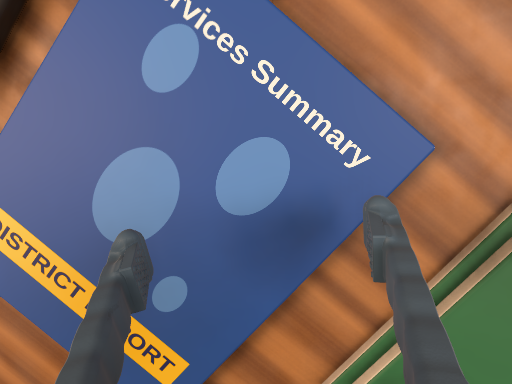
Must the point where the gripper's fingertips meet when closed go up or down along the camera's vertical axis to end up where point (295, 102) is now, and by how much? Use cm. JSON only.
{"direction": "up", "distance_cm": 8.8}

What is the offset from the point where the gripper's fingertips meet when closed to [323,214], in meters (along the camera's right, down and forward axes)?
(0.051, -0.010, 0.042)

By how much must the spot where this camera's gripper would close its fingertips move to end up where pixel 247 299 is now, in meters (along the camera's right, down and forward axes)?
(-0.006, 0.060, 0.061)

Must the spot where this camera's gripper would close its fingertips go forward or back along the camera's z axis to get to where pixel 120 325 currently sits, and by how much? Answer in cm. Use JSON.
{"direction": "back", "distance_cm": 5.4}

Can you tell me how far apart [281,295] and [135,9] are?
9.24 inches

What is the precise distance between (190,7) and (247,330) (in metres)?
0.245

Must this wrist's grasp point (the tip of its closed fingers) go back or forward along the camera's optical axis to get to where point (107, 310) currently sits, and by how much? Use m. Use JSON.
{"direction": "back", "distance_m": 0.060}

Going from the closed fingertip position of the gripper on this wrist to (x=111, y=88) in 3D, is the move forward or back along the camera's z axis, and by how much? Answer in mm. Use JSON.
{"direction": "forward", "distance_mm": 43}

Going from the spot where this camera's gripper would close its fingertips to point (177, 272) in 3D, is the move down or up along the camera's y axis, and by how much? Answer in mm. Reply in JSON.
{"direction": "down", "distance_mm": 39}

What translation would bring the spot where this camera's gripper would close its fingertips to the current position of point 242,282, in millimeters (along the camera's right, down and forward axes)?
(-10, 45, 59)

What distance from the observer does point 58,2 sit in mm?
224

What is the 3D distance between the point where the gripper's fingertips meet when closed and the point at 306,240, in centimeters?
6.2

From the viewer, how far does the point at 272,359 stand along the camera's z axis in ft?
0.839

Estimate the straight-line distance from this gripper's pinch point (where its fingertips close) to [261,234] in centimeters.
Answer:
5.1

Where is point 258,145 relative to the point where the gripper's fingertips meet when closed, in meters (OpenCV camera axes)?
(0.003, -0.060, 0.038)

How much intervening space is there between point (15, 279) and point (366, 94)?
12.71 inches

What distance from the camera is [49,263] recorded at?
0.822ft

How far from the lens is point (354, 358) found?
0.783 ft

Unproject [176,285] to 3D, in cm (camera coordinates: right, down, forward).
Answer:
(-6.5, 7.6, 24.1)

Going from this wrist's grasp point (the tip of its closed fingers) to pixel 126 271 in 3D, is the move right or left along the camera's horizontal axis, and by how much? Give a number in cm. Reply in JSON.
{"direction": "left", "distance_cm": 5.9}
